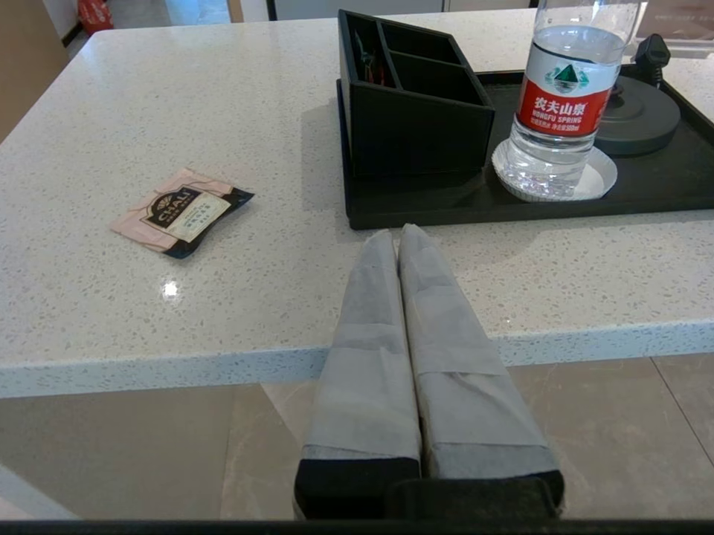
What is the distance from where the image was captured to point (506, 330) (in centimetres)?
32.0

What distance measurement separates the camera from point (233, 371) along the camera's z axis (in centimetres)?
32.1

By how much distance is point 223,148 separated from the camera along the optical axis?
1.579 ft

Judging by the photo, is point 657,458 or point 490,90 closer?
point 490,90

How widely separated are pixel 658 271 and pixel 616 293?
0.04 m

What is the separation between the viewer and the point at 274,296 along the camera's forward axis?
0.34 m

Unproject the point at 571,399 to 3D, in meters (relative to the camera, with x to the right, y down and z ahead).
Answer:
(0.536, 0.330, 1.206)

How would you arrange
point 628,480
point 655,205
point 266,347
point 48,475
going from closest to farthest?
point 266,347 < point 655,205 < point 48,475 < point 628,480

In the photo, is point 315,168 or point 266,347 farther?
point 315,168

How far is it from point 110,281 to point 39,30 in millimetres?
2722

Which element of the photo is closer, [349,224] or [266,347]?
[266,347]

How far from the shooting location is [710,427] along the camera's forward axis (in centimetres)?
114.1

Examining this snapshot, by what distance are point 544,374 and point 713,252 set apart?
3.143ft

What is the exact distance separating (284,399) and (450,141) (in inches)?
38.58

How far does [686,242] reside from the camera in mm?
376

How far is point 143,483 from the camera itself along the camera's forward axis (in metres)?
0.68

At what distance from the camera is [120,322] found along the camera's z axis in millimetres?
331

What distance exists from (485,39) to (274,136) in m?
0.36

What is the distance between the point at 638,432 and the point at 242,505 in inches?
36.77

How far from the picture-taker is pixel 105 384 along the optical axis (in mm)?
321

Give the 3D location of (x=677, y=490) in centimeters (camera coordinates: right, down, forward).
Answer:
(70.0, 48.9, 104.9)

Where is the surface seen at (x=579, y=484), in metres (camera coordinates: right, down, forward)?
(0.494, 0.482, 1.068)

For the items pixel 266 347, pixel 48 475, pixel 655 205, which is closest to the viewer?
pixel 266 347
